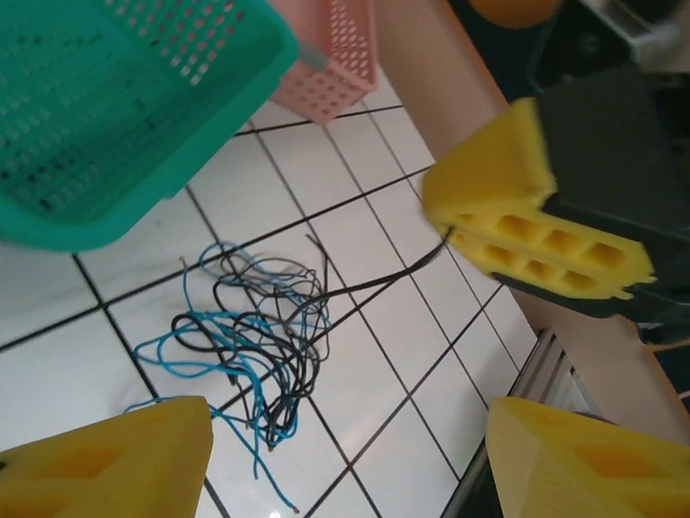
right or left: where does the teal basket seen at (x=123, y=92) have to go to get to the pink basket seen at (x=331, y=76)? Answer: Right
Considering only vertical motion in the image, which direction moves the gripper away from the teal basket seen at (x=123, y=92)? Answer: Down
So the gripper's too far from the pink basket seen at (x=331, y=76) — which way should it move in the image, up or down? Answer: Up
With a forward move of 100 mm, do the fingertips end up beyond where they'd be level with the teal basket seen at (x=123, y=92)? Answer: No
Would the gripper's fingertips pass the pink basket seen at (x=331, y=76) on a forward move of 800 mm? Answer: Yes
